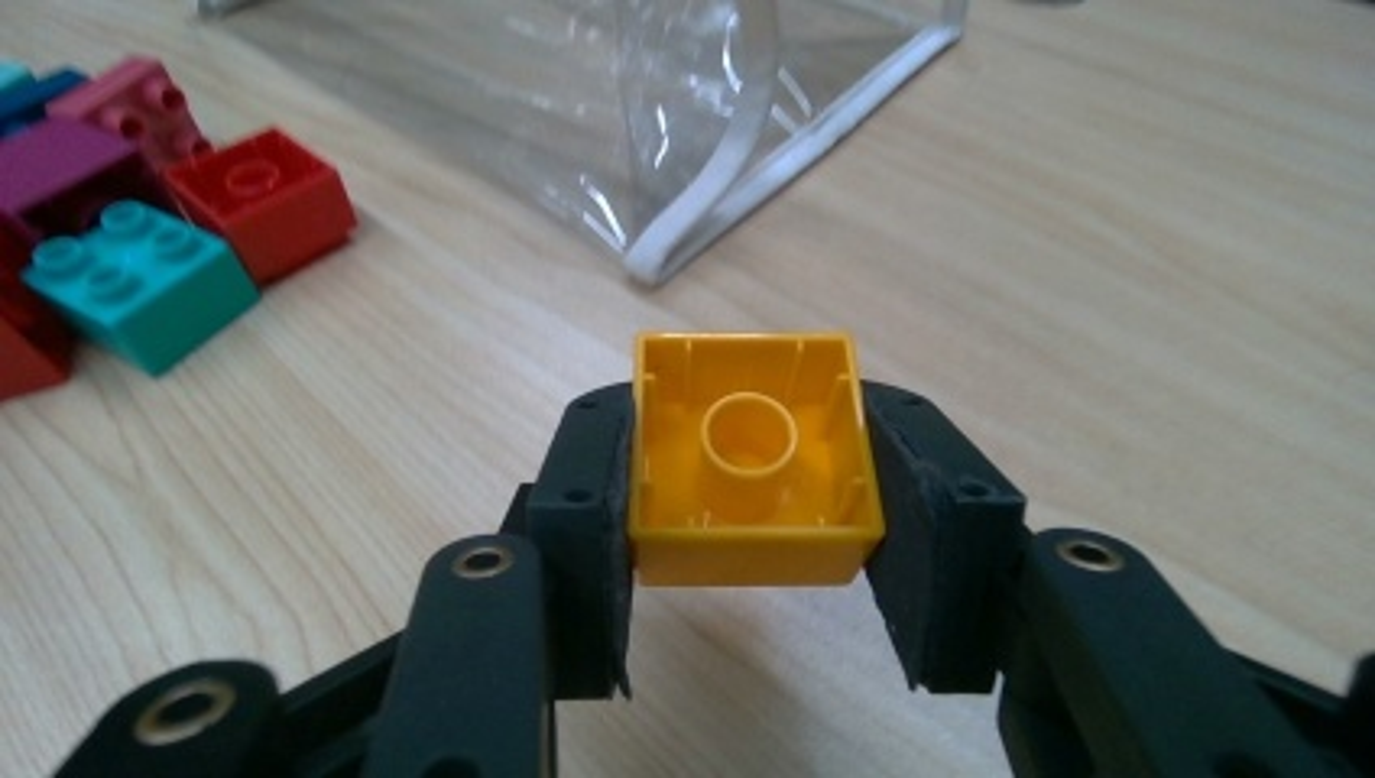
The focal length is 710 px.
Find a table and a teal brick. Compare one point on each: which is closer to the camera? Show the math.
Table: at (1139, 244), depth ≈ 20.7 cm
Teal brick: at (141, 283), depth ≈ 15.8 cm
Compare the depths: 15.8 < 20.7
Closer to the camera: teal brick
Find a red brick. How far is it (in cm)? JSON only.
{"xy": [261, 196], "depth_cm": 17.9}
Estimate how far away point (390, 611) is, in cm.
13.3
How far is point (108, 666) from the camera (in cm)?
12.5
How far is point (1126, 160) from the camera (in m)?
0.235
